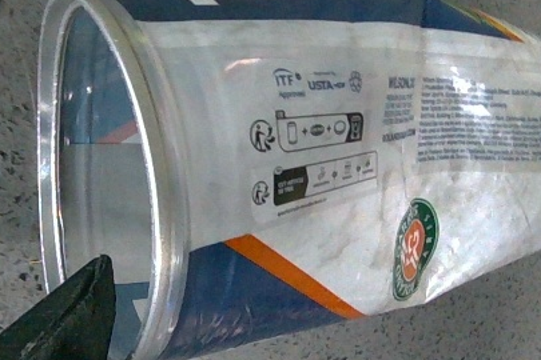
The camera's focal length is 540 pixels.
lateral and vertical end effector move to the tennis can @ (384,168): right by 0.7 in, then up by 0.1 in
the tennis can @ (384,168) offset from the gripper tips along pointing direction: 1.3 in
